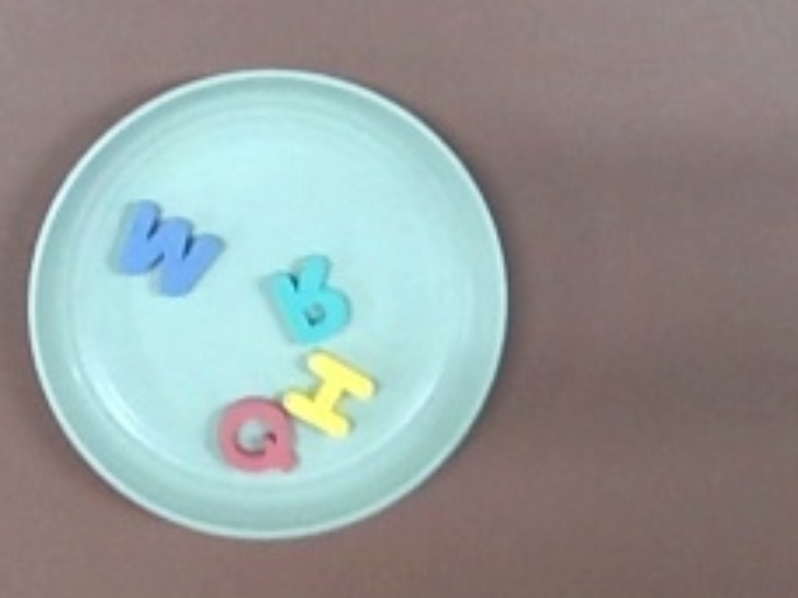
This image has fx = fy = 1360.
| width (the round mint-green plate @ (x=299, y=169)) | 0.197 meters |
